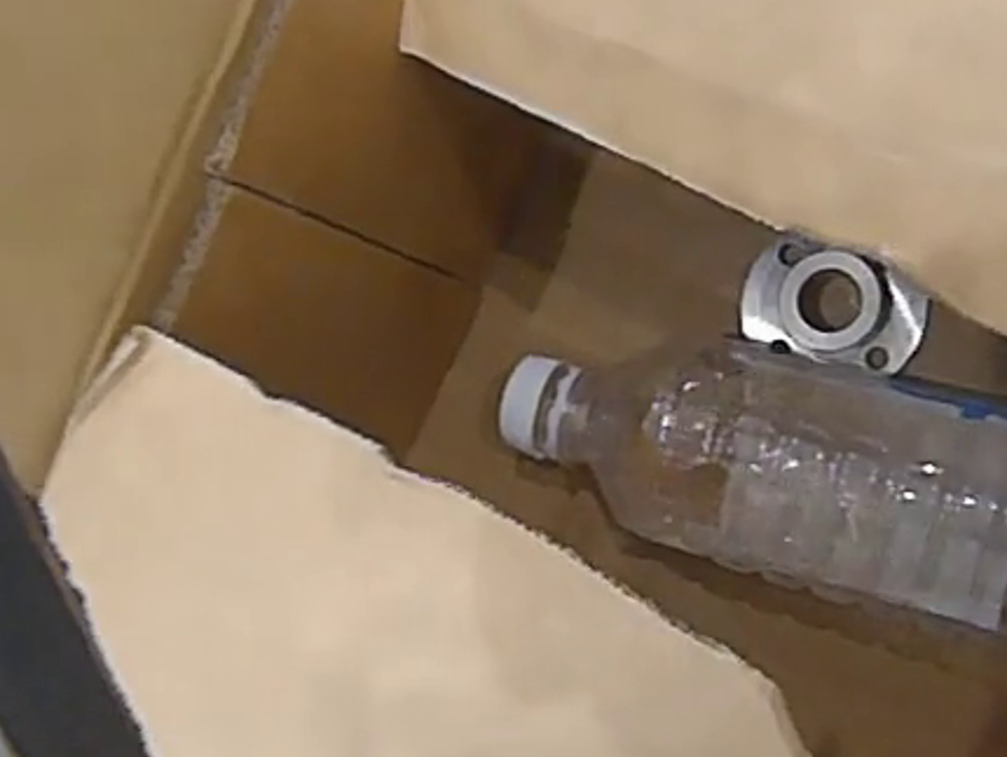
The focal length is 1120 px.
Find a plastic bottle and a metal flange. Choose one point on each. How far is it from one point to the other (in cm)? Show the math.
Plastic bottle: at (841, 516), depth ~ 31.5 cm
Metal flange: at (830, 305), depth ~ 34.6 cm
Offset across the image ~ 6.3 cm
Depth offset = 34.6 - 31.5 = 3.1 cm
Distance = sqrt(offset across the image**2 + depth offset**2) = sqrt(6.3**2 + 3.1**2) = 7.0 cm
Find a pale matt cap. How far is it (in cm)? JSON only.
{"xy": [532, 404], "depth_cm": 33.2}
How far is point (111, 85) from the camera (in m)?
0.212
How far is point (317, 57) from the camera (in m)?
0.242
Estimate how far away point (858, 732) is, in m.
0.346
